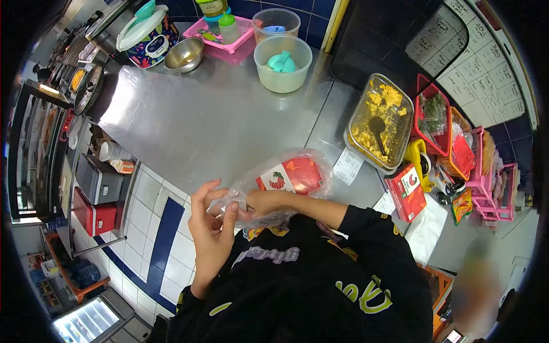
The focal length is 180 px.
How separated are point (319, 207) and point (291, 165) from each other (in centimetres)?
14.8

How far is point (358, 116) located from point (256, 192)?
0.39m

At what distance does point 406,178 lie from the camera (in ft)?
1.48

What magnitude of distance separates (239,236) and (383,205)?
18.39 inches

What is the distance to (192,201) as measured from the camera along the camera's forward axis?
203 millimetres

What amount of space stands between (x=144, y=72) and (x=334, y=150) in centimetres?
88.0

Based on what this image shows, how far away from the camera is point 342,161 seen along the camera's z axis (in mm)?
511

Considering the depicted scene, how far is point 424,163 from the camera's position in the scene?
1.448ft

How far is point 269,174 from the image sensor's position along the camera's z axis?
0.45 meters

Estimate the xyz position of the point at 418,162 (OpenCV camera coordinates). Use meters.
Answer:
(0.472, -0.027, 0.440)

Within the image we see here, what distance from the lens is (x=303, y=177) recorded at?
0.45 m

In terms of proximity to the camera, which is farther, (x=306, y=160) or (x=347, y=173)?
(x=347, y=173)

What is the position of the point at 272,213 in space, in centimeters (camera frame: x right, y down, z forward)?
(-0.7, 9.0, 35.7)

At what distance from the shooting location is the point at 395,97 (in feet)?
1.56

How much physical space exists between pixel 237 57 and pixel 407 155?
28.71 inches

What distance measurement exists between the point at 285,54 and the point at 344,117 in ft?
0.94

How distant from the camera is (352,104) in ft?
1.86

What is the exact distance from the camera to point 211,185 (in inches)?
8.48

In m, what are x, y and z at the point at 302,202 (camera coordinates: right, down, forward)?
(0.054, 0.063, 0.340)
